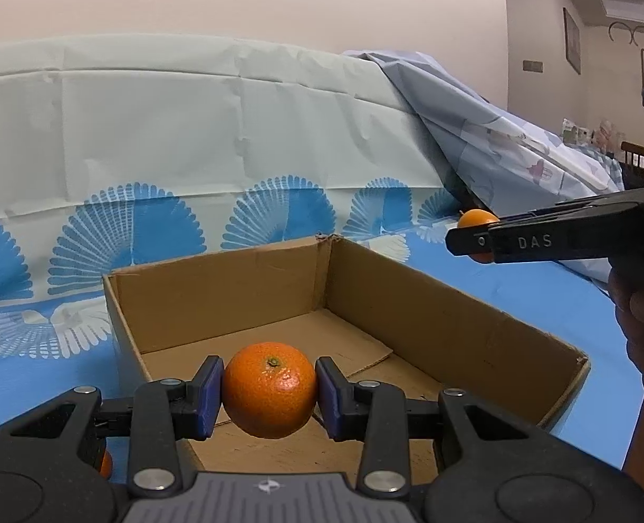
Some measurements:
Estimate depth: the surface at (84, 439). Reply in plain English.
It's about 0.065 metres away.

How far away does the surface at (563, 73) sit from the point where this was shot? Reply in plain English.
I'd estimate 2.537 metres.

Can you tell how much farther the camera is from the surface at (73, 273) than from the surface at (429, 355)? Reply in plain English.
Something like 0.099 metres.

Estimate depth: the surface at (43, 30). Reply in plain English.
Around 0.507 metres.

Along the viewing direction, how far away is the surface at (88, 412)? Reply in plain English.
I'd say 0.073 metres.

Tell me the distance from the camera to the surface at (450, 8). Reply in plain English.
Close to 1.306 metres.

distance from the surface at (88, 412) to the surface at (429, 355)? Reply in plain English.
It's about 0.381 metres.

